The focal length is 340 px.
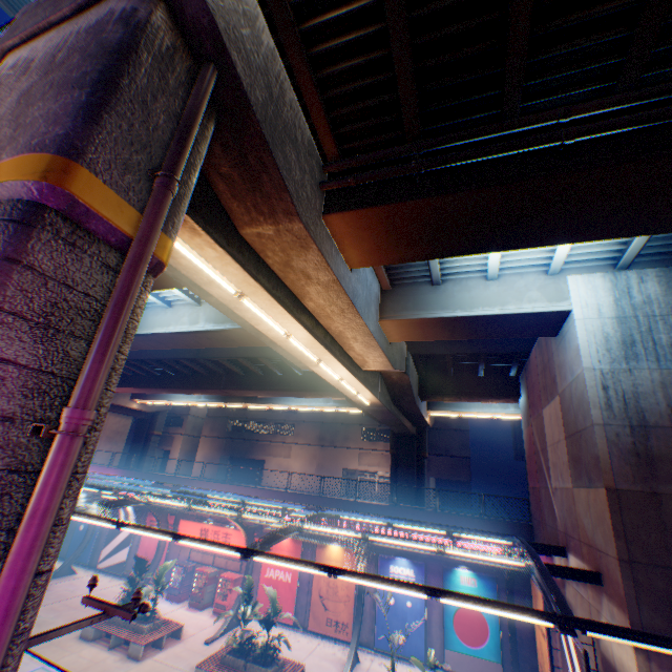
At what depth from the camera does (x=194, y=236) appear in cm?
614

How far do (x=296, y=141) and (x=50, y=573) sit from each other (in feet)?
22.6

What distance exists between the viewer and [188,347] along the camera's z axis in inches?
682

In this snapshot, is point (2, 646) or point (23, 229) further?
point (23, 229)

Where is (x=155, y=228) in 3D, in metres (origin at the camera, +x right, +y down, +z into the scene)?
(-1.94, -1.16, 3.62)

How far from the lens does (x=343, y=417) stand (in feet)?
148

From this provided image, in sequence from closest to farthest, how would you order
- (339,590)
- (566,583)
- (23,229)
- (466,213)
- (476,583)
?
1. (23,229)
2. (466,213)
3. (566,583)
4. (476,583)
5. (339,590)

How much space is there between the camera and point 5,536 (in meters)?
2.64

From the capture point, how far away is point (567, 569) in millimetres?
8930

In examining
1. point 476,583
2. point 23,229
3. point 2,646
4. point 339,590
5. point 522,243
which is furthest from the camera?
point 339,590

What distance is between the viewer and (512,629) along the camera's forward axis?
50.6ft

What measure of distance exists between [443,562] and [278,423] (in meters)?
32.9

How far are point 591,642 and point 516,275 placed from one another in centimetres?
1073

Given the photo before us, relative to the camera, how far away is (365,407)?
792 inches

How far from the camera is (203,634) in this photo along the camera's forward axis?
17844mm

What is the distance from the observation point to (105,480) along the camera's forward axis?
19.5 meters

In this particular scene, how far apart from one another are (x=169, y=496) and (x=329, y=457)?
99.8 ft

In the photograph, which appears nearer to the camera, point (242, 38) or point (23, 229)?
point (23, 229)

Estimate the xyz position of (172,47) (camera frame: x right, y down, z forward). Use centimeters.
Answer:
(-207, -365, 426)

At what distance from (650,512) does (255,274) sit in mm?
10525

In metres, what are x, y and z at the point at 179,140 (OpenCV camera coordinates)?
(-1.89, -2.36, 4.05)

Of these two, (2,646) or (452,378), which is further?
(452,378)

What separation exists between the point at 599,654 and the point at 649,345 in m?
8.34
